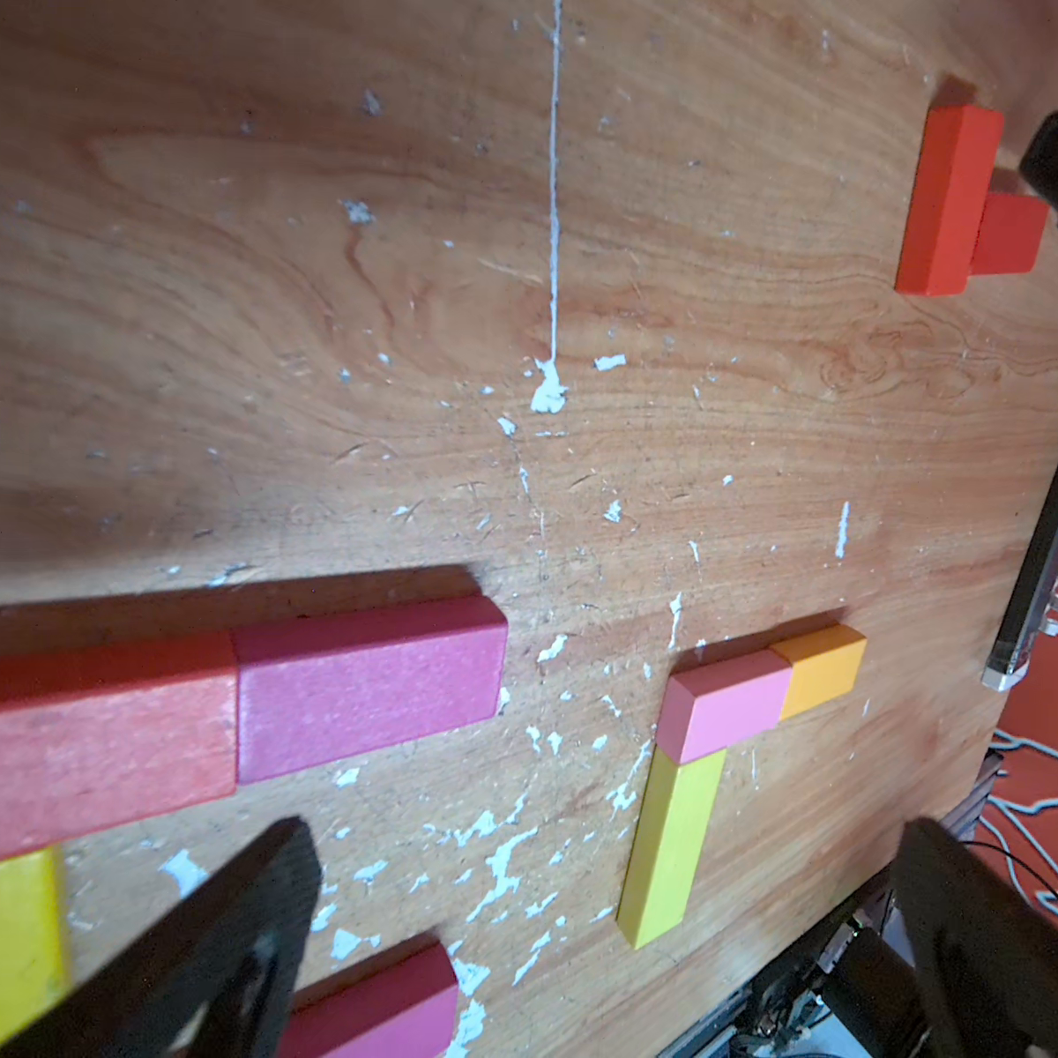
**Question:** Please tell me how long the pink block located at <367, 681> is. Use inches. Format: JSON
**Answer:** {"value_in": 2}

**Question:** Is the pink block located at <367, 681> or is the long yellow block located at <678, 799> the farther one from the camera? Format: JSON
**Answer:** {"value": "long yellow block"}

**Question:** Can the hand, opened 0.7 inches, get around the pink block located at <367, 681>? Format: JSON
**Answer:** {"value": false}

